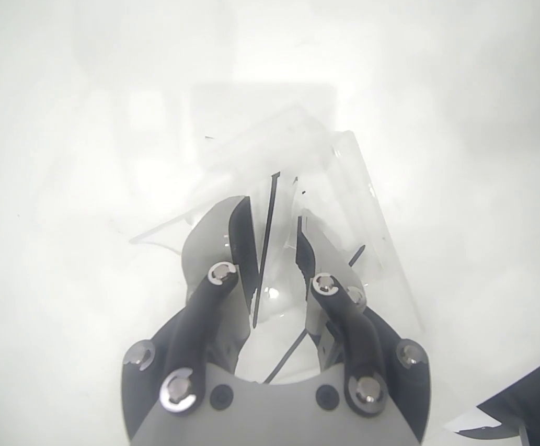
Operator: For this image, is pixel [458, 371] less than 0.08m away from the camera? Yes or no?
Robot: no
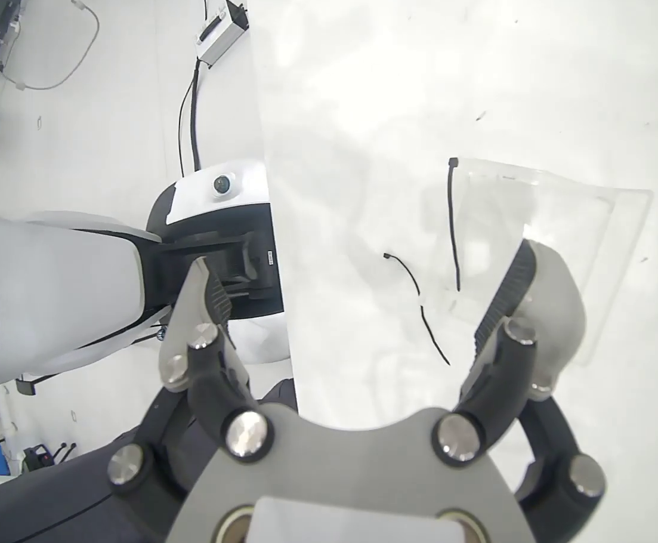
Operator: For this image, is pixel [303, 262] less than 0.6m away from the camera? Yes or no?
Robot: yes
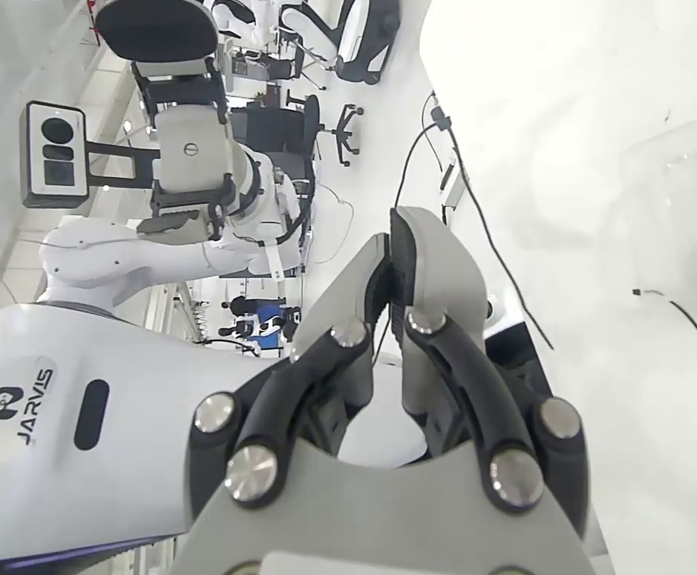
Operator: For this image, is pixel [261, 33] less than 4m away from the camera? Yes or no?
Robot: yes
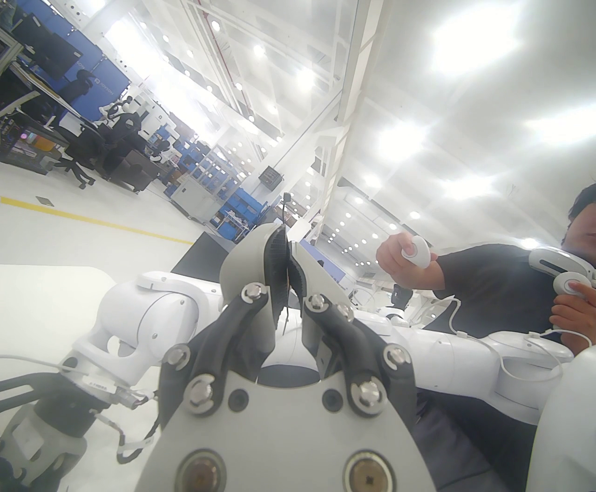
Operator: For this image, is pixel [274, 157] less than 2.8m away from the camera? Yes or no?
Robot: no
